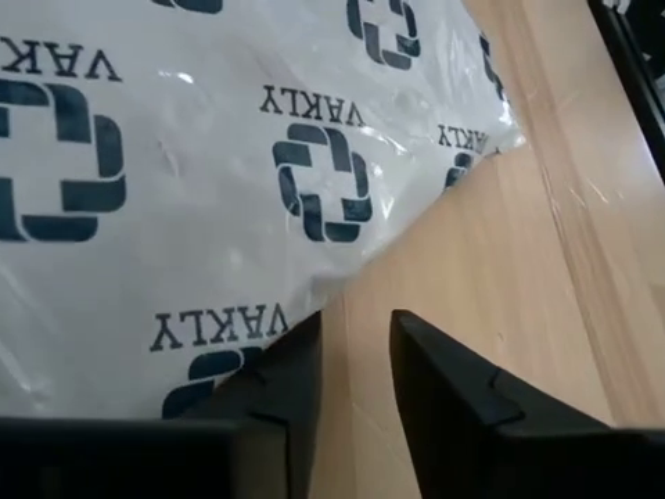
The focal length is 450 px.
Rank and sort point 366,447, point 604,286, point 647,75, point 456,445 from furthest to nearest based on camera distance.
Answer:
point 647,75 → point 604,286 → point 366,447 → point 456,445

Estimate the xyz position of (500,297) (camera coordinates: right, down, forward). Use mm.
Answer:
(55, 16, 152)

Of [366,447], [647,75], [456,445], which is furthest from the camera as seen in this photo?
[647,75]

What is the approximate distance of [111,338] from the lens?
74 mm

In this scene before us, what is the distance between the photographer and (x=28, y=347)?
0.067m

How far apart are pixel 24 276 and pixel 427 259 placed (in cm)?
10.9

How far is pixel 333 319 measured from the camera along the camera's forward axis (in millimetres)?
119

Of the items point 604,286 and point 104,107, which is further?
point 604,286

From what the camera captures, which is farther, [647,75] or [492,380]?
[647,75]

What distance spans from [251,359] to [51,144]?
50 mm

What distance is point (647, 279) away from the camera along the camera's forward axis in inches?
7.81

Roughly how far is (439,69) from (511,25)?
0.433 feet

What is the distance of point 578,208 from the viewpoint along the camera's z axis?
195 mm

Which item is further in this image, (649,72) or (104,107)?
(649,72)

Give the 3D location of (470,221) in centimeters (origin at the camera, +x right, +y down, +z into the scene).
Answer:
(4.8, -1.0, 16.0)

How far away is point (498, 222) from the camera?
16.7cm

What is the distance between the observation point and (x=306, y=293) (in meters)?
0.089

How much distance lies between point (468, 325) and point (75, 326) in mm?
109

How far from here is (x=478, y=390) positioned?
0.222ft

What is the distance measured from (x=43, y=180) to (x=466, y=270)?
0.121 m

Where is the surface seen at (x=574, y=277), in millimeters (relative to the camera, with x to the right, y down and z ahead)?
(91, 11, 175)

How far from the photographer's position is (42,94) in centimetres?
7.2

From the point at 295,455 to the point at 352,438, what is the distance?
49 millimetres
